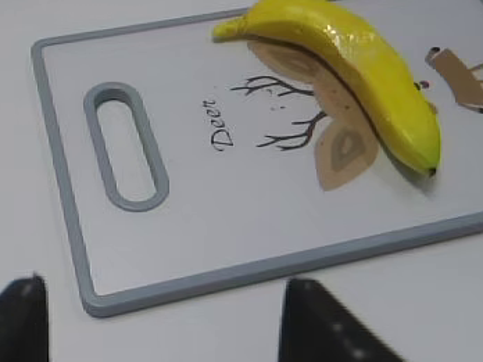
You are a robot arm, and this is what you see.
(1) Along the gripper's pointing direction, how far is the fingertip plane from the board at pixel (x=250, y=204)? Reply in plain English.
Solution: 27.8 cm in the pointing direction.
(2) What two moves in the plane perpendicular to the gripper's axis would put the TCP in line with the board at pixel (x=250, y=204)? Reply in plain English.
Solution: The alignment correction needed for the board at pixel (x=250, y=204) in the gripper's frame is 5.7 cm to the right and 10.6 cm down.
